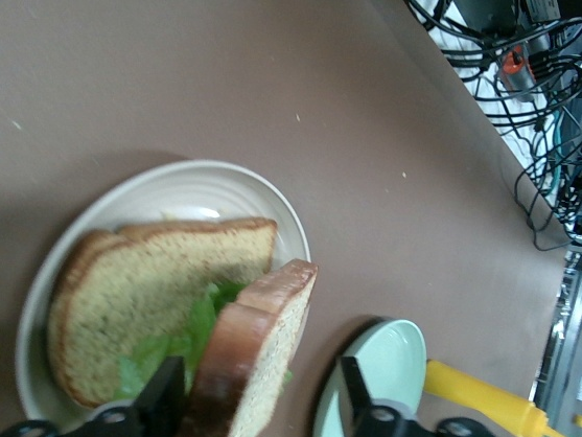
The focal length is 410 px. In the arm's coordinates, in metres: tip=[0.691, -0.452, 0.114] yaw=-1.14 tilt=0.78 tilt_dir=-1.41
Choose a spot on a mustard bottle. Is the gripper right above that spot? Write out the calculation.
Mustard bottle: at (511, 411)
Going straight down, the gripper lands at: (259, 373)
Offset right in the image ≈ 0.360 m
Offset up in the image ≈ -0.236 m
Image right, in the arm's axes = (cos(yaw), sin(yaw)) = (cos(-1.14), sin(-1.14)) = (0.418, -0.909)
Image up, in the arm's axes = (-sin(yaw), cos(yaw)) = (0.909, 0.418)
Move = offset right × image right + offset up × image up = 0.360 × (0.418, -0.909) + (-0.236) × (0.909, 0.418) = (-0.064, -0.426) m
Goal = tip + move = (0.691, -0.452) + (-0.064, -0.426) = (0.627, -0.878) m
Distance to move = √((-0.064)² + (-0.426)²) = 0.431 m
Lined up (within 0.02 m)? 0.431 ≥ 0.02, so no
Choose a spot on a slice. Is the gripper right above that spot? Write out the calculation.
Slice: at (131, 282)
Going straight down, the gripper lands at: (259, 373)
Offset right in the image ≈ -0.011 m
Offset up in the image ≈ 0.015 m
Image right, in the arm's axes = (cos(yaw), sin(yaw)) = (cos(-1.14), sin(-1.14)) = (0.418, -0.909)
Image up, in the arm's axes = (-sin(yaw), cos(yaw)) = (0.909, 0.418)
Move = offset right × image right + offset up × image up = -0.011 × (0.418, -0.909) + 0.015 × (0.909, 0.418) = (0.009, 0.016) m
Goal = tip + move = (0.691, -0.452) + (0.009, 0.016) = (0.700, -0.436) m
Distance to move = √(0.009² + 0.016²) = 0.018 m
Lined up (within 0.02 m)? 0.018 < 0.02, so yes
